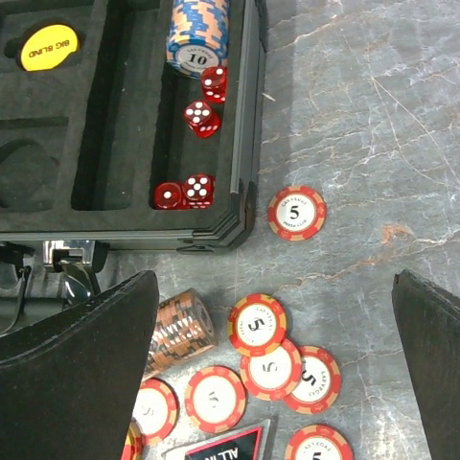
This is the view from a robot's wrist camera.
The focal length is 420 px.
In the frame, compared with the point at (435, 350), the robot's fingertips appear higher.
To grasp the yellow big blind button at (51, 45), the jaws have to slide left.
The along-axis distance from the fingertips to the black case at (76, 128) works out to 14.2 cm.
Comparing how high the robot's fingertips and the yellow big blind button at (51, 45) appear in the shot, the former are lower.
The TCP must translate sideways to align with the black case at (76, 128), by 13.2 cm left.
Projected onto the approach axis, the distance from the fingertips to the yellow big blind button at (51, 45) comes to 23.4 cm.
